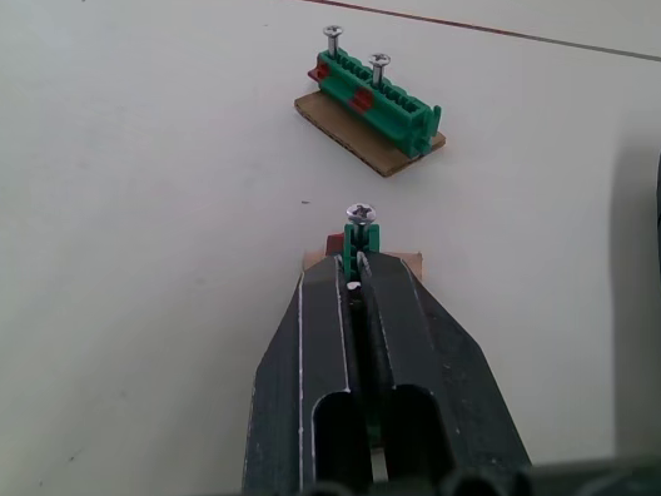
As for the green screw strip at pixel (353,247) and the point at (503,415), the farther away is the green screw strip at pixel (353,247).
As for the point at (462,292) and the point at (105,460), the farther away is the point at (462,292).
As for the point at (422,167) and the point at (656,454), the farther away is the point at (422,167).
From the lens, the point at (92,317) is about 0.105 m away.
Looking through the camera, the point at (53,312) is about 0.105 m away.
The estimated distance from the point at (656,454) to the green screw strip at pixel (353,247) is 0.073 m.
